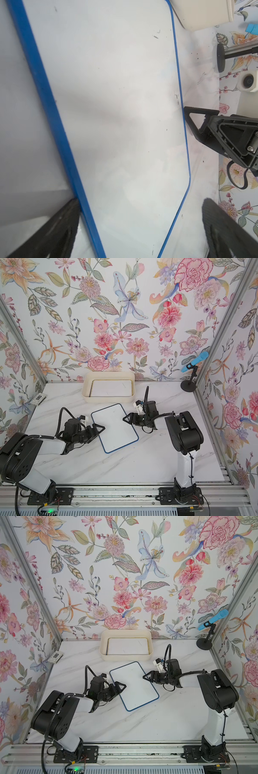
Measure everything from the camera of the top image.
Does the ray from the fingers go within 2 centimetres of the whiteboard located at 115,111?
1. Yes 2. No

2

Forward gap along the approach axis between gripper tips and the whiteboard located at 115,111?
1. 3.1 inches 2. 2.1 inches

2

